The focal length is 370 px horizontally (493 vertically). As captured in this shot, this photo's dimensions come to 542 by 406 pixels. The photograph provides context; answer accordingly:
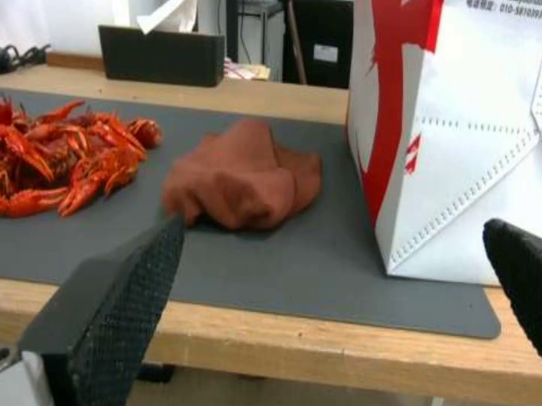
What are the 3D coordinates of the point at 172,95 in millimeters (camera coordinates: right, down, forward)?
(-186, -155, 722)

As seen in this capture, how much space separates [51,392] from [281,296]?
0.21 m

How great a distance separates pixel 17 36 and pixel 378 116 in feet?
3.07

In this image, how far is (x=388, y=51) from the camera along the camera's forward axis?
0.30m

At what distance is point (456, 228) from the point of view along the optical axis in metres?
0.28

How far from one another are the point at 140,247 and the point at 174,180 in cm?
24.6

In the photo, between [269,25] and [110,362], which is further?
[269,25]

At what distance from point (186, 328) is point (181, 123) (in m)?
0.38

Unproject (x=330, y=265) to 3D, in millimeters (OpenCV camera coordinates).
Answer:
(50, 39, 306)

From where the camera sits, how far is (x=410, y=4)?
26.0 cm

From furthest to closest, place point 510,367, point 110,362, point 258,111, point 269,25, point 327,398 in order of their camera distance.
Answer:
point 269,25 > point 327,398 > point 258,111 > point 510,367 > point 110,362

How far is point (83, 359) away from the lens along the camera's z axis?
0.08 m

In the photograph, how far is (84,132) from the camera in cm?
40.9

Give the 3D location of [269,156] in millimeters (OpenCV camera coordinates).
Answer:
(-1, -40, 427)

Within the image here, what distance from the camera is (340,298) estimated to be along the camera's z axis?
27.4 cm

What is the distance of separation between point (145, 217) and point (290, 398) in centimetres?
94.5

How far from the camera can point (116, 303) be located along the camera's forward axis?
0.291 feet

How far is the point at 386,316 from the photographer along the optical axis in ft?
0.85

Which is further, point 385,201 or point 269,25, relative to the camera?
point 269,25

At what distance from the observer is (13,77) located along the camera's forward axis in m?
0.75

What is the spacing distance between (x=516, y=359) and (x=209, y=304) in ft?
0.70

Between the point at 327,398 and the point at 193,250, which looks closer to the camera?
the point at 193,250

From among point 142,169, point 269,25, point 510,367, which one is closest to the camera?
point 510,367
